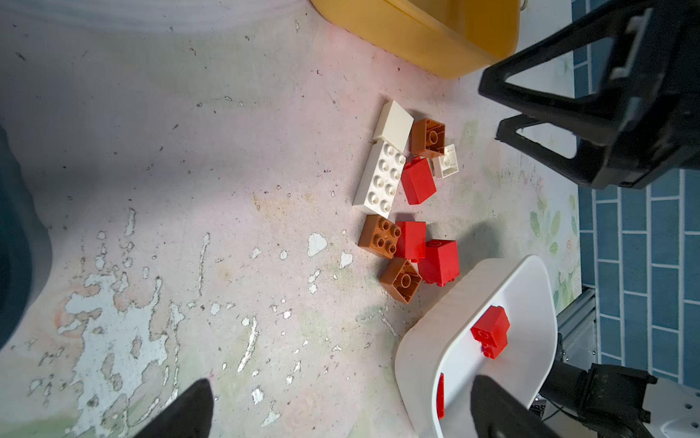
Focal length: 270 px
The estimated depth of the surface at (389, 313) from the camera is 28.8 centimetres.
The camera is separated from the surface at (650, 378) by 35.2 centimetres.
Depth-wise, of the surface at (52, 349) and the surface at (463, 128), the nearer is the surface at (52, 349).
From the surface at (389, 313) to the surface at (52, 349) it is 25.9 centimetres.
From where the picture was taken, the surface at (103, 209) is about 15.9 centimetres away.
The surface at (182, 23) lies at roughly 18.3 centimetres from the camera.
